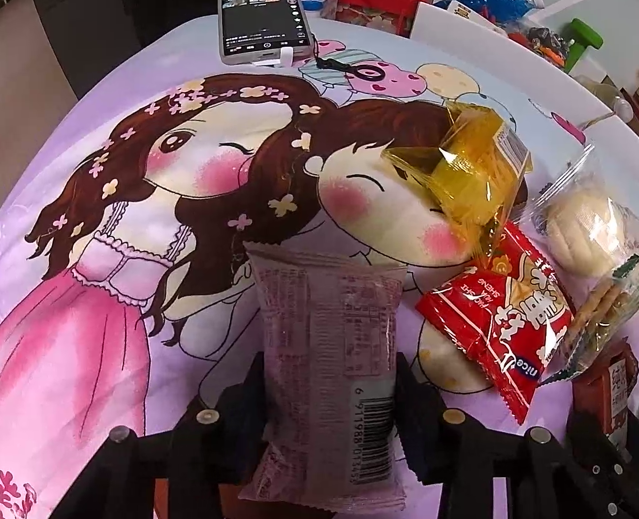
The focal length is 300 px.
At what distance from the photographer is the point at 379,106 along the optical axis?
0.18 metres

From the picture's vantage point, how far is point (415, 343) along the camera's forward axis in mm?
123

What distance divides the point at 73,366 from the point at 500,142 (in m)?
0.24

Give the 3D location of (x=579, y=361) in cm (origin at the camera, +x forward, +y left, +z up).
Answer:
(9.3, -11.8, -4.3)

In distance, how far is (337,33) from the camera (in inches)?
9.41

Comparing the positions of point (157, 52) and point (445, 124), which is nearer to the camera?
point (445, 124)

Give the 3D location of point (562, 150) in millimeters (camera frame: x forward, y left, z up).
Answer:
(198, -220, 106)

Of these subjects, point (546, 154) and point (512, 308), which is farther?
point (546, 154)

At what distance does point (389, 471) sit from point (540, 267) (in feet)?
0.36

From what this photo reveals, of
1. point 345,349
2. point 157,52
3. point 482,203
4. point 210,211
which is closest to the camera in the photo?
point 345,349

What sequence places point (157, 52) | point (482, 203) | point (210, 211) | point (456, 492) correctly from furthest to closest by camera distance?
point (157, 52)
point (210, 211)
point (482, 203)
point (456, 492)

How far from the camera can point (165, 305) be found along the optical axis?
0.409ft

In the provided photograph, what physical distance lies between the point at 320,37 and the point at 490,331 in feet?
0.93

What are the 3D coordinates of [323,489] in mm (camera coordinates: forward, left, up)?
(76, -1, -73)

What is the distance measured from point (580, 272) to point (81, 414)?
0.29m

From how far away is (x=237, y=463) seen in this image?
0.06 m

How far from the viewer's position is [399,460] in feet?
0.35

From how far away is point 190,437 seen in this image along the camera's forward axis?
62 millimetres

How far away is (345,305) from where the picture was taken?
0.09m

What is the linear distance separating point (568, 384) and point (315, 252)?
16.2 centimetres

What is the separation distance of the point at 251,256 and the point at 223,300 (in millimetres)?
33

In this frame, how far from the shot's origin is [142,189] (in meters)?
0.15

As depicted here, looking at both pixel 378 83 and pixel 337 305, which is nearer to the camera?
pixel 337 305
